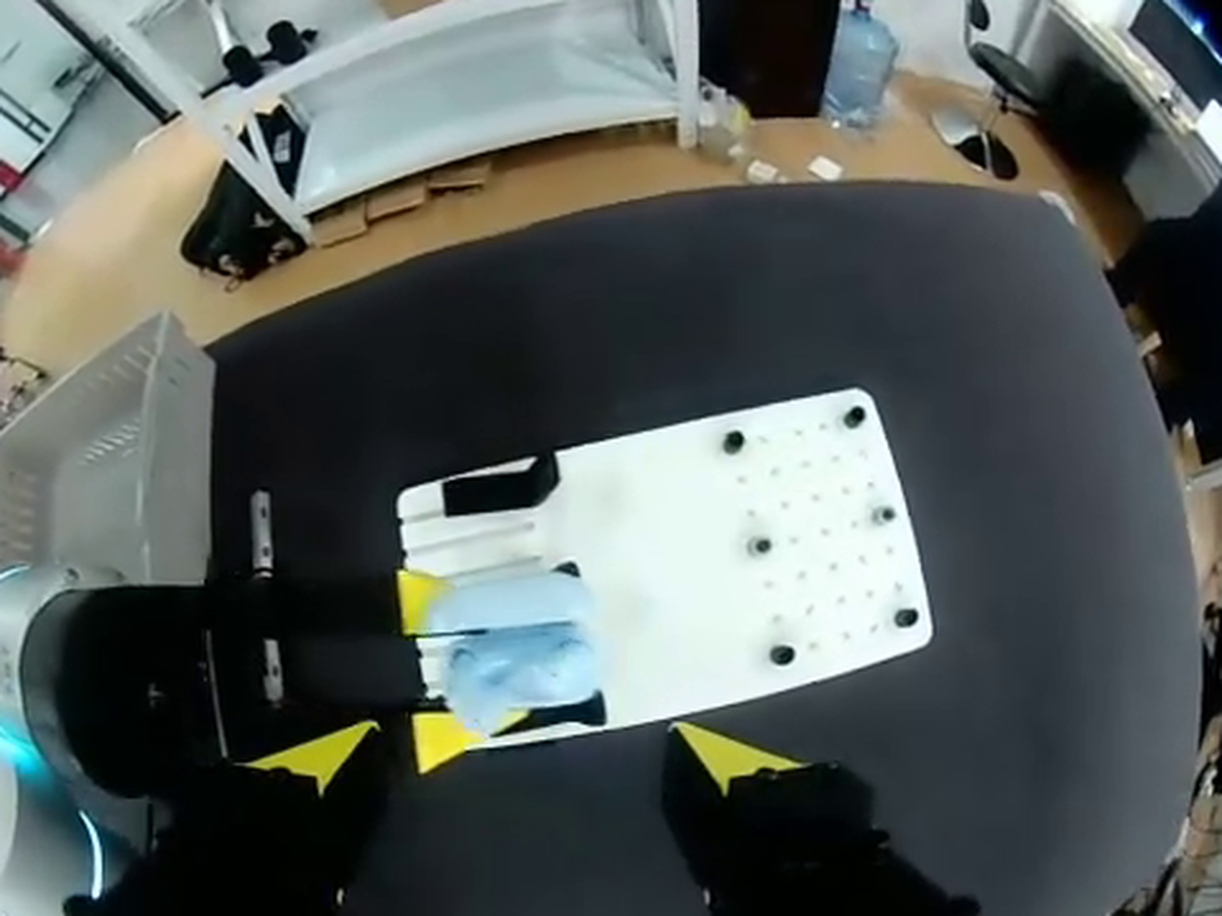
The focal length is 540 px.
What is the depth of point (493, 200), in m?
1.22
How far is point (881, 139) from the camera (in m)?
1.04
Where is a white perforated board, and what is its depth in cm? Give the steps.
Position in the image: (659, 514)
Opposite edges: (632, 434), (701, 711)
Apparent size = sqrt((701 - 632)^2 + (711 - 434)^2) = 285 px
Real size: about 15.9 cm
Distance from the camera = focal length * real size / apparent size = 540 * 15.9 / 285 = 30.1 cm
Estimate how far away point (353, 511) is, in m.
0.33
